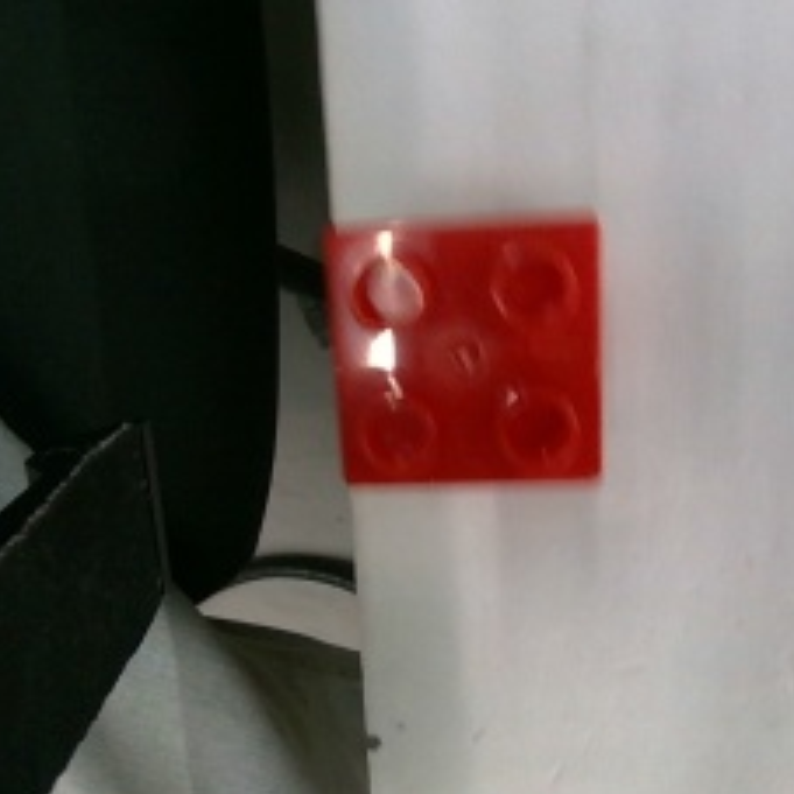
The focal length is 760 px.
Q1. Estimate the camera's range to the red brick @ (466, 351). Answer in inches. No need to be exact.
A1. 3 inches

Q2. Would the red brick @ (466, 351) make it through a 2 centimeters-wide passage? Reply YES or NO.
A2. NO

